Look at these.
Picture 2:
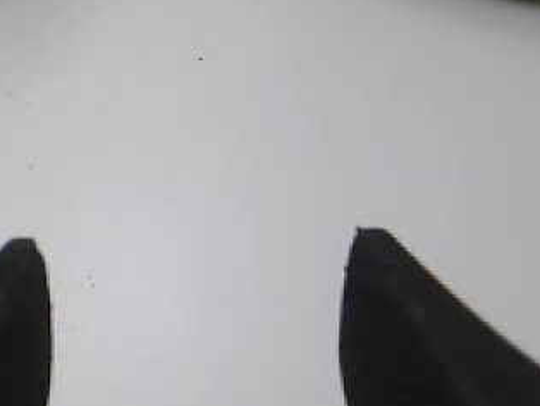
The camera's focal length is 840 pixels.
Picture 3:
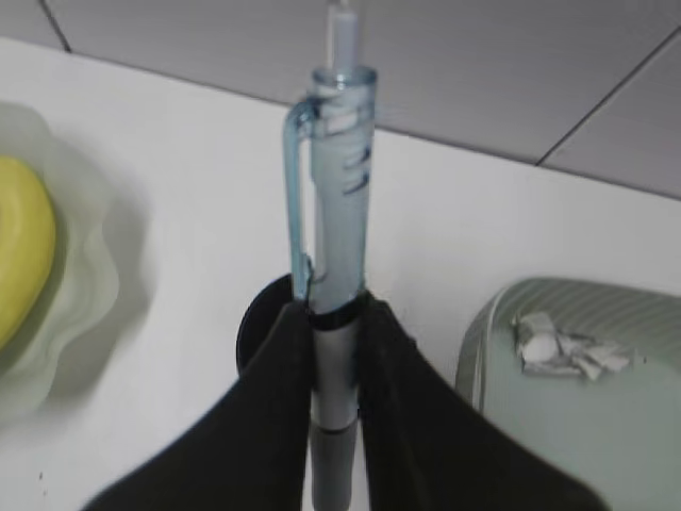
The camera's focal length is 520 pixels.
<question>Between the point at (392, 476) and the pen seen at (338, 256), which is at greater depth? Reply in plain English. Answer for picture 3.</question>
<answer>The pen seen at (338, 256), I'd say.</answer>
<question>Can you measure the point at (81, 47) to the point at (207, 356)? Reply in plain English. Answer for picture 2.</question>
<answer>Roughly 18.6 cm in a straight line.</answer>
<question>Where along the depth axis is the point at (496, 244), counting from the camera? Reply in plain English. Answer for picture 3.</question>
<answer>The depth is 41.0 cm.</answer>
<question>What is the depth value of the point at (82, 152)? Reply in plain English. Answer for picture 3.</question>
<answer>The camera is 39.7 cm from the point at (82, 152).</answer>
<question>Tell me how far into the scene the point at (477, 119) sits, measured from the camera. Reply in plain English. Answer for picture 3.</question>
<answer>40.2 cm.</answer>
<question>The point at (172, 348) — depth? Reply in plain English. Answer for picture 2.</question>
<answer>It's about 35.5 cm away.</answer>
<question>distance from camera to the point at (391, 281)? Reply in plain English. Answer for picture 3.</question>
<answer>That's 38.8 cm.</answer>
